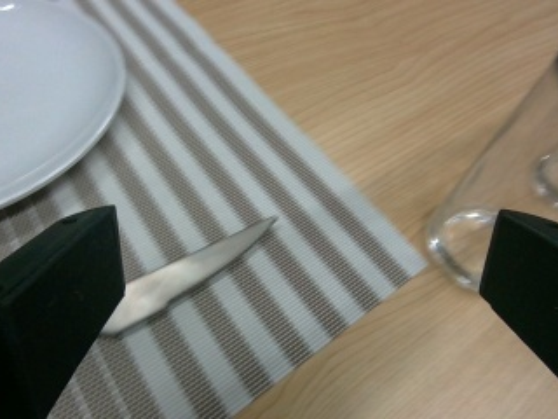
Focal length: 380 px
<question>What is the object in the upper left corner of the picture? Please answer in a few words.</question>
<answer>A white plate</answer>
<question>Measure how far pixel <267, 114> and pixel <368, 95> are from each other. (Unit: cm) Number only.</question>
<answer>8.1</answer>
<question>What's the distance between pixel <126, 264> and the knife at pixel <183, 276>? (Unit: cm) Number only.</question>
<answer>3.1</answer>
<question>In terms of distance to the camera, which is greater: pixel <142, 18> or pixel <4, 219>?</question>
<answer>pixel <142, 18></answer>
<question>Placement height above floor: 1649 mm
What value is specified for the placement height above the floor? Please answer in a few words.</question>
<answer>1649 mm</answer>
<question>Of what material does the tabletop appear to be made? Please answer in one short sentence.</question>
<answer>The tabletop appears to be made of wood.</answer>
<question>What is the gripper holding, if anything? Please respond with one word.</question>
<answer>Nothing</answer>
